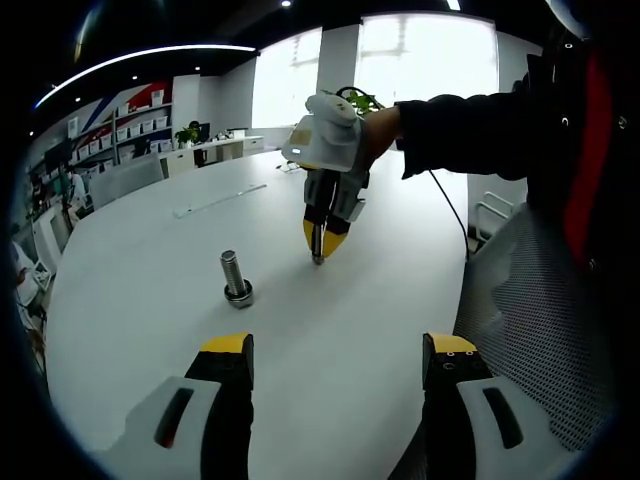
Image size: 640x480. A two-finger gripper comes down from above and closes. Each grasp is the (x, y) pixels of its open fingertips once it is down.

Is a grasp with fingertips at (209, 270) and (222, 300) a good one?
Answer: No

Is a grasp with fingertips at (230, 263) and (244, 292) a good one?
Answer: Yes

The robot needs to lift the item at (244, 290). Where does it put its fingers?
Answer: [[217, 283], [250, 274]]

